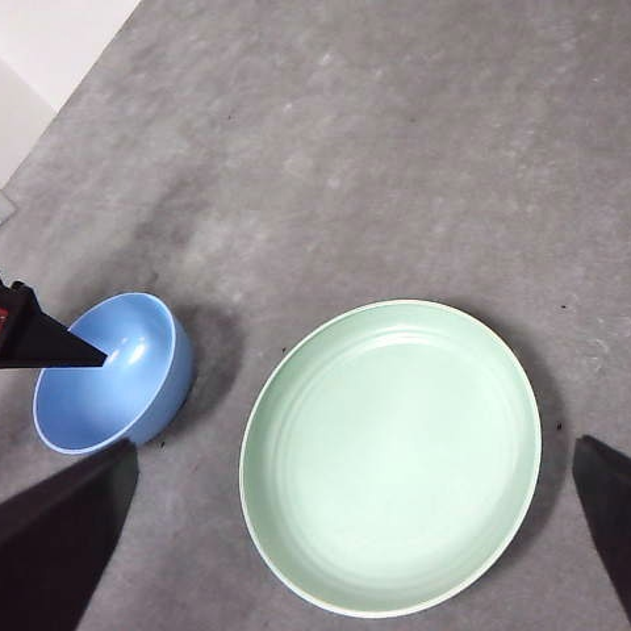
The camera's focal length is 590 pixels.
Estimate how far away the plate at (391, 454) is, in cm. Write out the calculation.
Real size: about 19.1 cm
Edges: (239, 458), (540, 458)
Apparent size = 540 - 239 = 301 px
Depth = focal length * real size / apparent size = 590 * 19.1 / 301 = 37.4 cm
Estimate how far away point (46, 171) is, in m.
0.761
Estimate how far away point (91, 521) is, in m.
0.105
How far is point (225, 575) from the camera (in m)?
0.395
